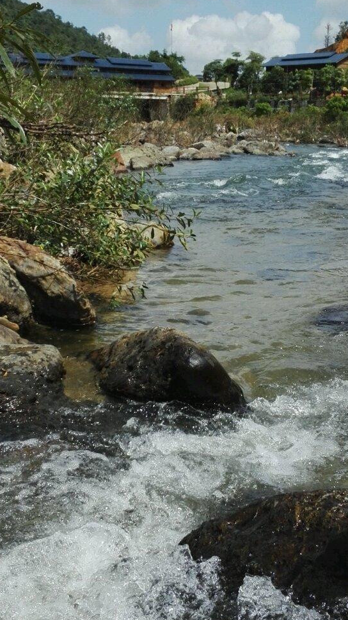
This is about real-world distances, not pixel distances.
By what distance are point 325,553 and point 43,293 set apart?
16.7 feet

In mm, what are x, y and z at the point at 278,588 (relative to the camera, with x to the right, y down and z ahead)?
(440, 1174, 3109)

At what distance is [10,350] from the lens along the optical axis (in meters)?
5.94

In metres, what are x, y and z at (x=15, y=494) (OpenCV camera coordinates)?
(-0.95, 1.10, 4.48)

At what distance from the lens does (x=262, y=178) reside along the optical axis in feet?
87.7

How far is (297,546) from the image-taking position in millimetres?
3198

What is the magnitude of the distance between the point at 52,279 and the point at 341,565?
5202 mm

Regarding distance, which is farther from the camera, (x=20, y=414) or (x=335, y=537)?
(x=20, y=414)

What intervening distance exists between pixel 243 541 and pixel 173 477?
1469 millimetres

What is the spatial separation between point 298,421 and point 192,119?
49003mm

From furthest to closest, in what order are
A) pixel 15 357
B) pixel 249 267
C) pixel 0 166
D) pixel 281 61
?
pixel 281 61 → pixel 249 267 → pixel 0 166 → pixel 15 357

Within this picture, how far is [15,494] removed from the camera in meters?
4.47

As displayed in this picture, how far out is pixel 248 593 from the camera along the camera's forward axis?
3.16 metres

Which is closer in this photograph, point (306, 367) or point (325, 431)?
point (325, 431)

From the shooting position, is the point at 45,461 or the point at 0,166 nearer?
the point at 45,461

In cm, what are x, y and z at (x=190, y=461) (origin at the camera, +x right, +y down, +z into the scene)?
(12, 103, 506)

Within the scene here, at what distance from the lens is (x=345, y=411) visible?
5878 mm

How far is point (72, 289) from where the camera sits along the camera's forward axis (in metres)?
7.78

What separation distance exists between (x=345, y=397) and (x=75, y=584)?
10.7 feet

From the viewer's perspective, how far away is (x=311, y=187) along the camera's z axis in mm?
23655

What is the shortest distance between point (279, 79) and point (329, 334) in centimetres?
6935

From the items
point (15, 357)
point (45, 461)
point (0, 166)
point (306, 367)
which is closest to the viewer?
point (45, 461)

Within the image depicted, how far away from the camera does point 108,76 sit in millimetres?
56080
